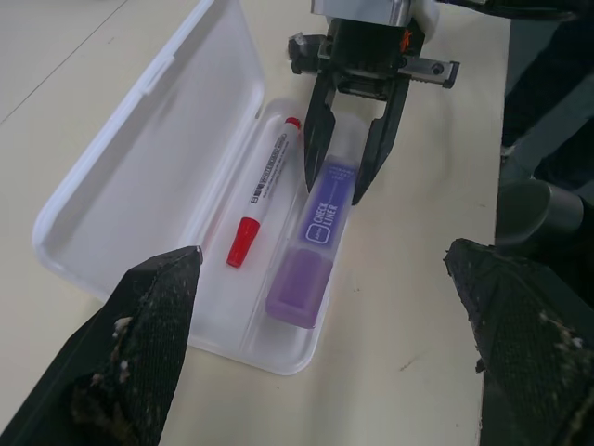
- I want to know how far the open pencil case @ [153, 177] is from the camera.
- about 0.193 m
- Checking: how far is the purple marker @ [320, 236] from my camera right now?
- about 0.216 m
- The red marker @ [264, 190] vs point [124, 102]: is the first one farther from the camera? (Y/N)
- Y
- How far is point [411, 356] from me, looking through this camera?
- about 0.217 m
